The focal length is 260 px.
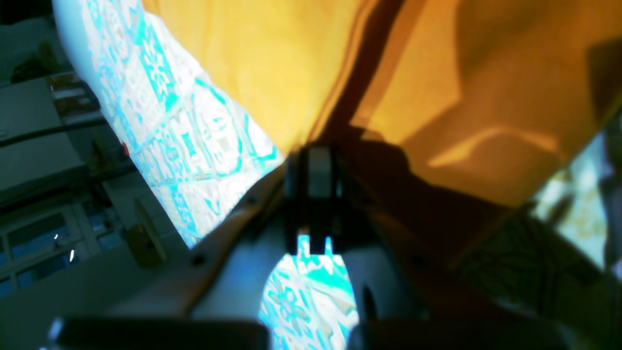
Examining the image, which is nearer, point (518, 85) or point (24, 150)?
point (518, 85)

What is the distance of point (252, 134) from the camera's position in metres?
0.187

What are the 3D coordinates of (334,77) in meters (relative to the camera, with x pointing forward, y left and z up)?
(0.111, -0.008, 0.043)

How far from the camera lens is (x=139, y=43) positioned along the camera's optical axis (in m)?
0.304

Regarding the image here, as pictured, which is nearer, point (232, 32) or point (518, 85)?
point (518, 85)

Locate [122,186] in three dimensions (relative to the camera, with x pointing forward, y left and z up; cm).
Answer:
(236.7, 174.4, -7.5)

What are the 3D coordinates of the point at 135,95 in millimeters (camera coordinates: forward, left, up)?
(409, 280, 130)

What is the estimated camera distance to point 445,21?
7.5 centimetres

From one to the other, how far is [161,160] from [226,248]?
0.443 metres

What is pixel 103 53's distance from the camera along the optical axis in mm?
479

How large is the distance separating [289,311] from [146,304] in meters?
0.239

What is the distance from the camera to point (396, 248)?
0.217 ft

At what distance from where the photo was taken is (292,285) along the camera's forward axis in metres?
0.235

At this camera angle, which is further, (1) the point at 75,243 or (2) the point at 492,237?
(1) the point at 75,243

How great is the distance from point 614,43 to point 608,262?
0.183ft

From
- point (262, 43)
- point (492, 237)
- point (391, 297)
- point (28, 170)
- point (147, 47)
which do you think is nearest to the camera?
point (391, 297)

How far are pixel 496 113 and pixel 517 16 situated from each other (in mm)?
24

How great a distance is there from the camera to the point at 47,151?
7.708 ft

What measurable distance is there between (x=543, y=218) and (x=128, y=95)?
1.838 feet

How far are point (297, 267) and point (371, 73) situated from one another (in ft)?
0.540

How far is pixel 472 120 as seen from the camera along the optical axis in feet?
0.263

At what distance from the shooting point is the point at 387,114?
0.101 meters

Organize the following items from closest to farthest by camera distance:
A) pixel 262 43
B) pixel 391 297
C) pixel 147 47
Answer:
pixel 391 297
pixel 262 43
pixel 147 47
